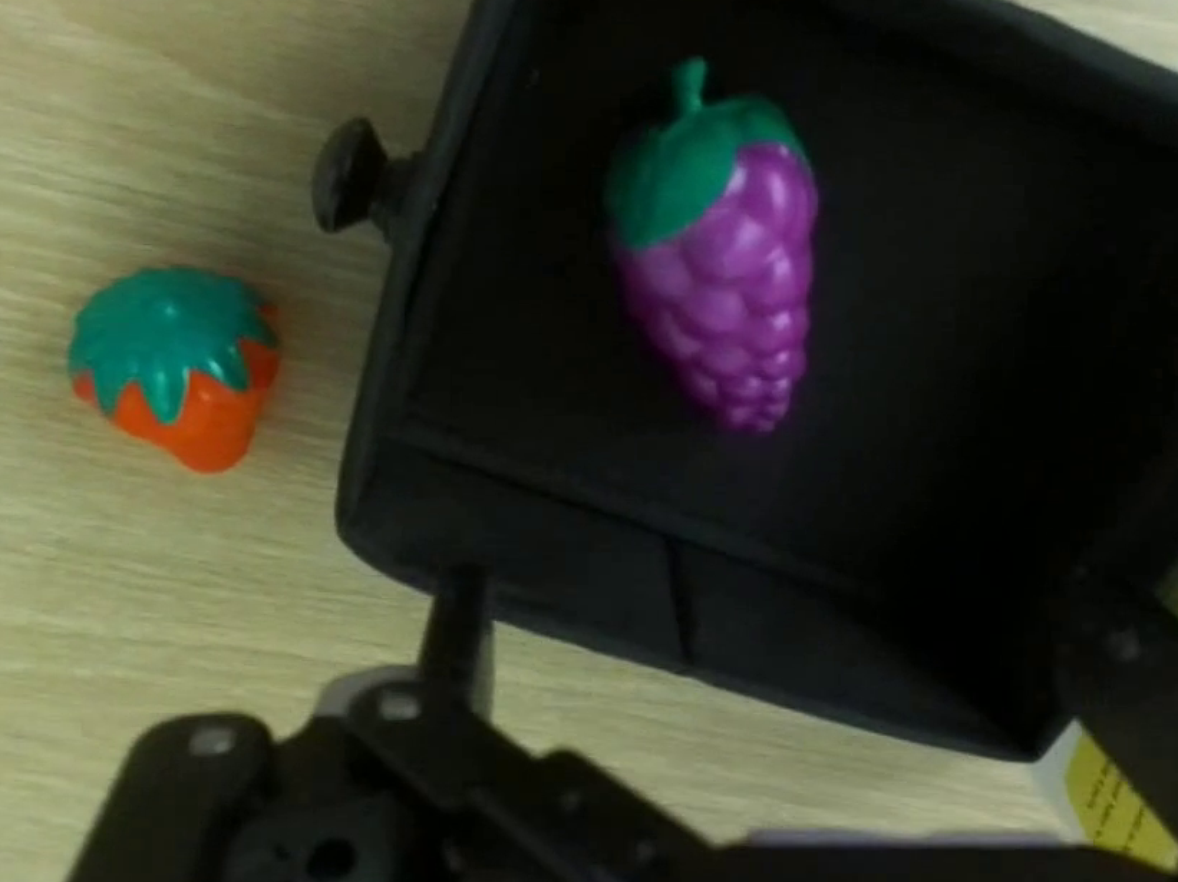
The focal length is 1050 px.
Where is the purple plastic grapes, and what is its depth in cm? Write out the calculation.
Position in the image: (729, 291)
Opposite edges: (699, 402), (716, 102)
Span in pixels = sqrt((716 - 699)^2 + (402 - 102)^2) = 300 px
Actual span ≈ 6.1 cm
Distance = focal length * actual span / span in pixels = 1050 * 6.1 / 300 = 21.4 cm
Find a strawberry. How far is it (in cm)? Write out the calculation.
Position in the image: (180, 370)
Opposite edges: (74, 319), (269, 396)
Span in pixels = sqrt((269 - 74)^2 + (396 - 319)^2) = 210 px
Actual span ≈ 4.4 cm
Distance = focal length * actual span / span in pixels = 1050 * 4.4 / 210 = 22.0 cm
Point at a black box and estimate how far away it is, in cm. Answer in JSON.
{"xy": [530, 537], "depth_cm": 23.0}
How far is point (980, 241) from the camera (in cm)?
24.5
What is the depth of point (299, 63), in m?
0.23
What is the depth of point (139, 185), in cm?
24.6
